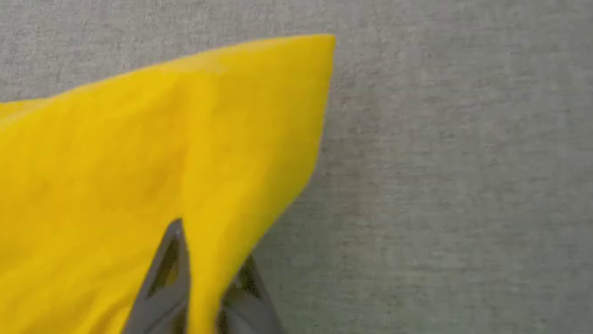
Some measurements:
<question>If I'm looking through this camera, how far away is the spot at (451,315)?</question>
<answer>That's 118 mm.</answer>
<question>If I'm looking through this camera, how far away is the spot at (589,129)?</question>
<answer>That's 134 mm.</answer>
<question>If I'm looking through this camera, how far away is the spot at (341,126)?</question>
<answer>That's 138 mm.</answer>
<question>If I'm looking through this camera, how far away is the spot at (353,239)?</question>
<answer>That's 125 mm.</answer>
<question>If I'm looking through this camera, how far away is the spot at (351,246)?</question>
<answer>That's 124 mm.</answer>
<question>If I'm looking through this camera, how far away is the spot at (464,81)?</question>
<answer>That's 142 mm.</answer>
